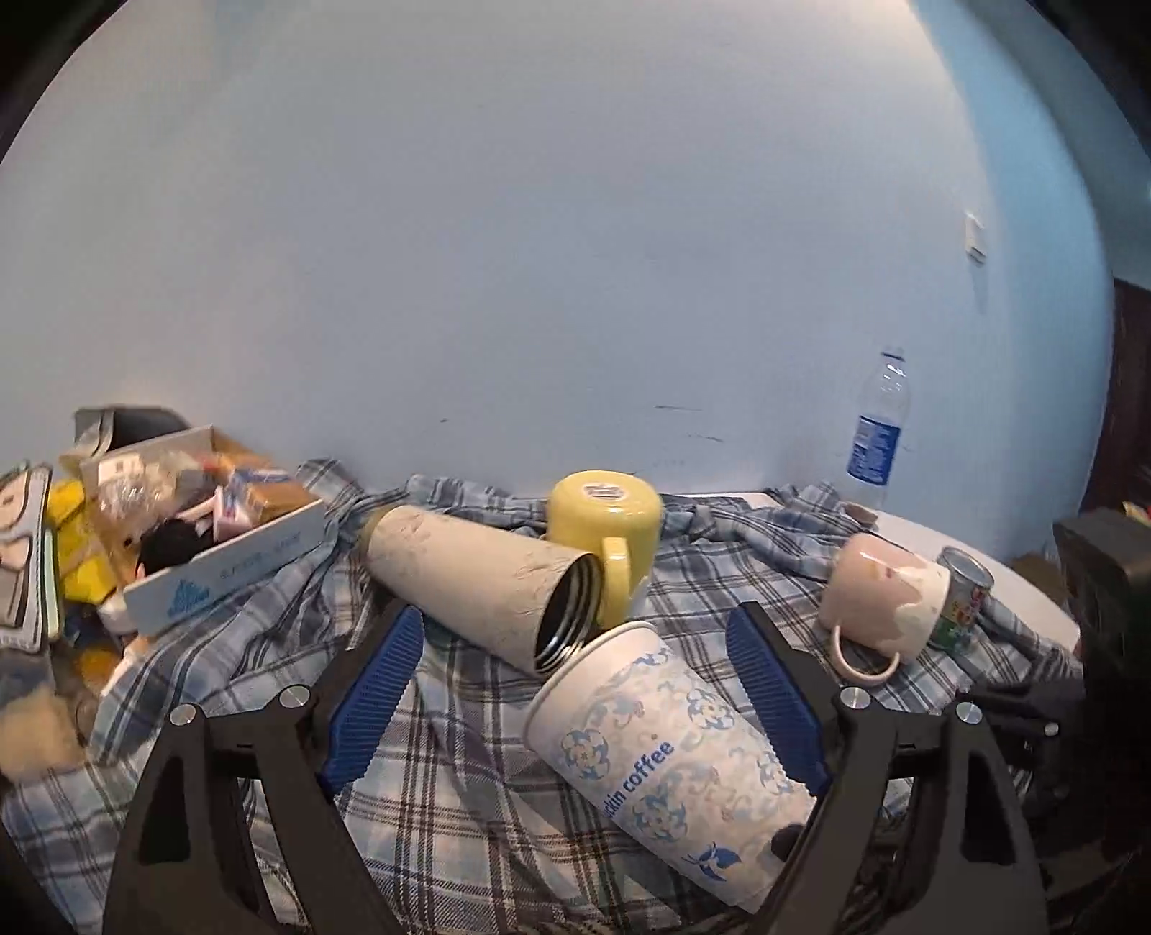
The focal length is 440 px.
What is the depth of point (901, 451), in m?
0.65
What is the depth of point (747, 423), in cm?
54.1
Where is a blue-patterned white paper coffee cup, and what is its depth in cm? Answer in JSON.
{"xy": [625, 722], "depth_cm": 14.8}
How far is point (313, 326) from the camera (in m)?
0.37
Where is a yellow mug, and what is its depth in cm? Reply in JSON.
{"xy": [609, 514], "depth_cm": 29.0}
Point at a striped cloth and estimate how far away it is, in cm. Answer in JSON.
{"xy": [469, 836], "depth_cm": 15.3}
